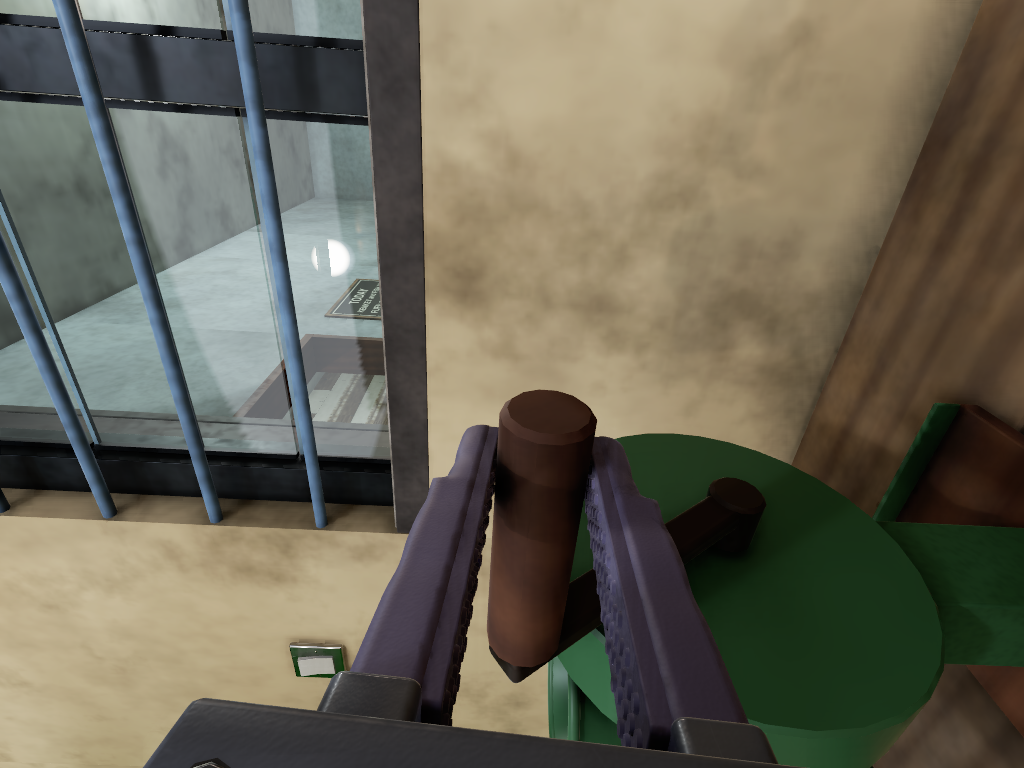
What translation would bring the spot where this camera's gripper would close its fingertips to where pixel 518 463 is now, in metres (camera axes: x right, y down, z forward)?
(-0.008, -0.002, -0.032)

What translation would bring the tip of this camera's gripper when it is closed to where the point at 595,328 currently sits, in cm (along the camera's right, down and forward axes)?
(8.4, -8.6, 40.7)

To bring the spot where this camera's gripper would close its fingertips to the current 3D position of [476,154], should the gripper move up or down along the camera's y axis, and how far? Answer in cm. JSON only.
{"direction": "up", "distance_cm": 24.2}

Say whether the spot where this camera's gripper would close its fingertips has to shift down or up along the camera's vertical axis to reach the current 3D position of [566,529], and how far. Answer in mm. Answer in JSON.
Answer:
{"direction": "down", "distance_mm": 19}

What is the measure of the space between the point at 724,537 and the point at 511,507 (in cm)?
16.6

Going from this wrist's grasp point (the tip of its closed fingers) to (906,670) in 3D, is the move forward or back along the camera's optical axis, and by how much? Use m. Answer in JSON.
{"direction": "forward", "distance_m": 0.048}

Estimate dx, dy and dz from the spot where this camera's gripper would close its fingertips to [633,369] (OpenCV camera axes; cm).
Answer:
(13.3, -4.0, 43.2)

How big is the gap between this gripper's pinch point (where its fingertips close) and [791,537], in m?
0.193

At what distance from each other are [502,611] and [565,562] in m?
0.029

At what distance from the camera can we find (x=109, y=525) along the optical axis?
0.719 m

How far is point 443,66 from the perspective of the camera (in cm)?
45.2

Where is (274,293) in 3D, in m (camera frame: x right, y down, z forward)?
(-0.296, -0.113, 0.634)

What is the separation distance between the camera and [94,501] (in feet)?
2.444

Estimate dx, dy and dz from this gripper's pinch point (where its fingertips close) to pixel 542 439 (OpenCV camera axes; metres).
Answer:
(-0.002, -0.009, -0.037)

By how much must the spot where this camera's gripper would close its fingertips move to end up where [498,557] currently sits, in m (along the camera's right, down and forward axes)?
(-0.014, 0.030, -0.010)

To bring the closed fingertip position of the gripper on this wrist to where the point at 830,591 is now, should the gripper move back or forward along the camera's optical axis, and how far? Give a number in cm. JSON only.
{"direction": "forward", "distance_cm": 8.2}

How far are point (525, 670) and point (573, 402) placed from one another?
10.3 cm

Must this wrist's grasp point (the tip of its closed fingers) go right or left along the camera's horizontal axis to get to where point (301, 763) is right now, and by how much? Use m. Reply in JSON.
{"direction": "left", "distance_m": 0.030}

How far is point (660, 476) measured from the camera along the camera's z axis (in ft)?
1.045

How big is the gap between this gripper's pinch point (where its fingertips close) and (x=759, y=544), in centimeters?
17.5
